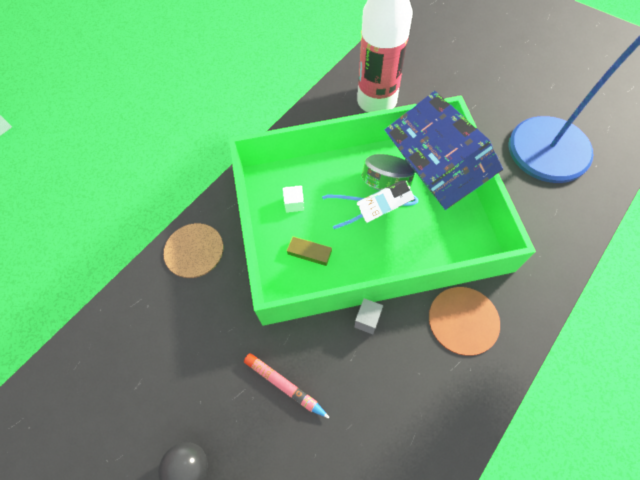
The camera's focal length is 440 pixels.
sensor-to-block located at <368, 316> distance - 24.4 inches
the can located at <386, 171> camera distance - 27.0 inches
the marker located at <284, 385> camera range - 23.7 inches
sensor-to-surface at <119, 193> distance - 71.8 inches
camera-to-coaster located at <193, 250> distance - 28.0 inches
